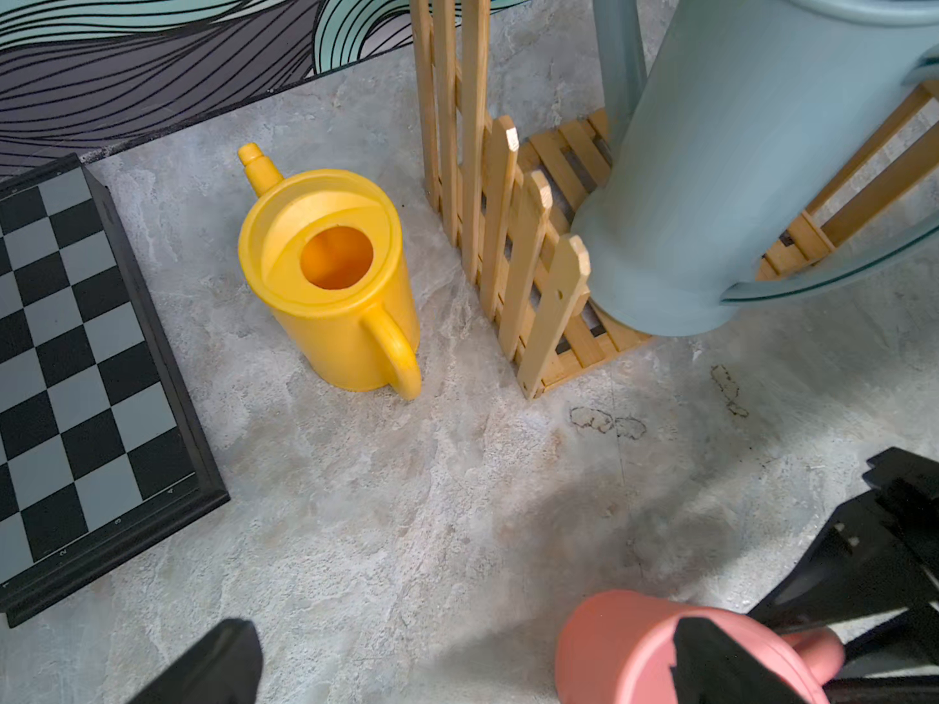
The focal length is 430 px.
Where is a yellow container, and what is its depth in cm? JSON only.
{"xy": [323, 264], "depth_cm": 26.7}
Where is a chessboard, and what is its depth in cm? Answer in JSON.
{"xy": [73, 469], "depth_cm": 29.2}
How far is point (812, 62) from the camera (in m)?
0.178
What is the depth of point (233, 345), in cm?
36.0
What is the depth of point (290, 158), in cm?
42.0
